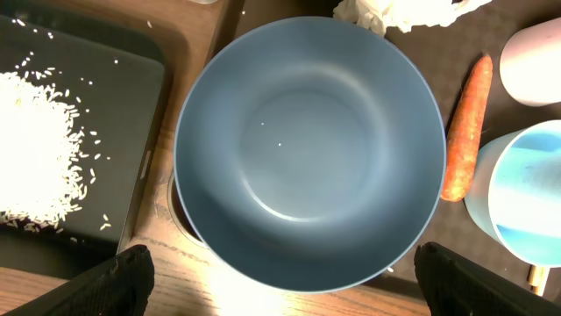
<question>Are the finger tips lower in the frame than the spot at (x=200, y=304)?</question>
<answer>No.</answer>
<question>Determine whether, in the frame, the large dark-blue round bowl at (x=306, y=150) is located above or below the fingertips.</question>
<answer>Above.</answer>
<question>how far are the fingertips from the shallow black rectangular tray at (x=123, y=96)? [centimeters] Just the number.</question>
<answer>21.3</answer>
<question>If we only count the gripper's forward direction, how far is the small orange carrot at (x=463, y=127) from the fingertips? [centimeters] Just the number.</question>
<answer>16.2</answer>
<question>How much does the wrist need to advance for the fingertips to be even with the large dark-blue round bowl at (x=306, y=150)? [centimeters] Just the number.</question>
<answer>15.9</answer>
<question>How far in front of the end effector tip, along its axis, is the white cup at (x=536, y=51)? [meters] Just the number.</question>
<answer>0.183</answer>
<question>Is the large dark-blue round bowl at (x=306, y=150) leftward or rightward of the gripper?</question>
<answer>right</answer>
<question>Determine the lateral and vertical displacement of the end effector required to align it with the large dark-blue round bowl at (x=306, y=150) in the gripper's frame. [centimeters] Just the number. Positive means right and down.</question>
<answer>[2.1, 3.2]</answer>
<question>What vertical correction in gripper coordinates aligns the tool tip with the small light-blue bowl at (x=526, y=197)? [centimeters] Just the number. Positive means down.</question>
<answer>5.0</answer>
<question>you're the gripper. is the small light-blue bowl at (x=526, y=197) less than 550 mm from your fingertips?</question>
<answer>Yes.</answer>
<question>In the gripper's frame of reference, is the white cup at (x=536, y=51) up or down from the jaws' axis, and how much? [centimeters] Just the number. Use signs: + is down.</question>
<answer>-4.9</answer>
